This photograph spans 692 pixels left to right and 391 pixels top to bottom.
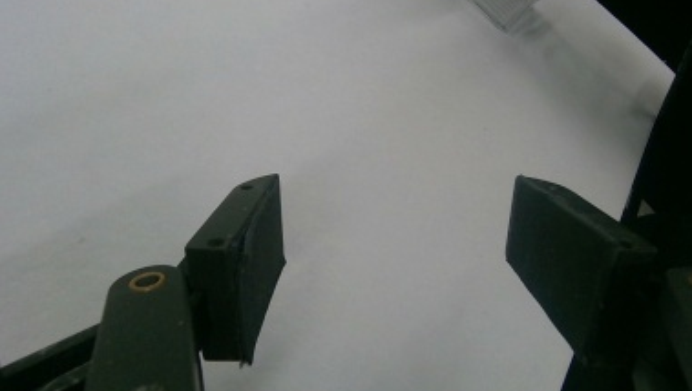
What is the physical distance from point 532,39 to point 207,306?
15.07 inches

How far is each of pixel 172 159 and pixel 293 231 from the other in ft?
0.191

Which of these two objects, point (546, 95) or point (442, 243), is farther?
point (546, 95)

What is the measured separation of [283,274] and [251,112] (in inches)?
3.24

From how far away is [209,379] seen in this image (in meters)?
0.134

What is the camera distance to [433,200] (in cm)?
21.4

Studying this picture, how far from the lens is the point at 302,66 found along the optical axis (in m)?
0.223

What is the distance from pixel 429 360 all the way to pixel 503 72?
0.235 m

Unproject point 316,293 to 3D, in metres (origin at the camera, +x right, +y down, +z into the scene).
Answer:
(-0.012, 0.040, 0.163)

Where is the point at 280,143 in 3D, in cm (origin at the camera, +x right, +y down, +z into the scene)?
(-3.2, -2.5, 19.2)

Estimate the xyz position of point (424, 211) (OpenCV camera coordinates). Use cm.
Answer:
(4.1, 0.8, 20.8)

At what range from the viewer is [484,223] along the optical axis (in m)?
0.221

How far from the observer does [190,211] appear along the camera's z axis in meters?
0.159

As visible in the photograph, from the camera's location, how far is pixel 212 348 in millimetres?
74

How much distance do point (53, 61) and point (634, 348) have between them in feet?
0.713

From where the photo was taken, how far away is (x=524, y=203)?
0.342 ft

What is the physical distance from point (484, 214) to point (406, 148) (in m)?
0.059

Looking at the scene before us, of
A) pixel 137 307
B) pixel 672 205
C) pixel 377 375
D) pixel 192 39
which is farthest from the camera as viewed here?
pixel 672 205

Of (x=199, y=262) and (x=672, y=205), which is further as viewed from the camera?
(x=672, y=205)

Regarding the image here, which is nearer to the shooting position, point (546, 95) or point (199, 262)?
point (199, 262)

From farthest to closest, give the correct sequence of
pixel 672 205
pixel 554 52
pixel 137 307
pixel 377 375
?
1. pixel 554 52
2. pixel 672 205
3. pixel 377 375
4. pixel 137 307

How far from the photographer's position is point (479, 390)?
171 mm

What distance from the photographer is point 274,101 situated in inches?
8.01
